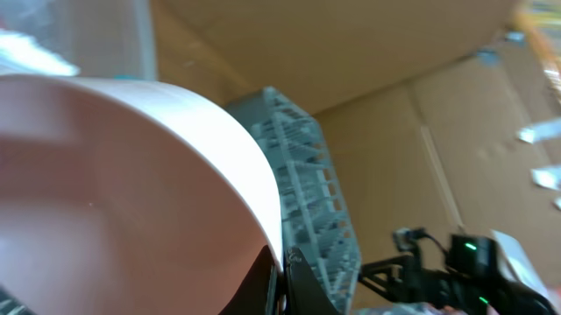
What distance is the surface at (x=453, y=42) from the camera at? Answer: 35.4 in
How far would I have to move to get from the surface at (x=126, y=23) to the surface at (x=129, y=12) in a straight line? Answer: 0.4 in
Depth reading at the surface at (x=349, y=123)? Answer: 45.0 in
Which of the two, the surface at (x=372, y=138) or the surface at (x=85, y=33), is further from the camera? Answer: The surface at (x=372, y=138)
Now determine: the surface at (x=129, y=12) or the surface at (x=329, y=115), which is farther from the camera? Answer: The surface at (x=329, y=115)
Can you tell how far the surface at (x=126, y=23) is from the camera? Answer: 9.7 in
what's the real distance the surface at (x=85, y=33) to the surface at (x=453, y=42) Answer: 39.5 in
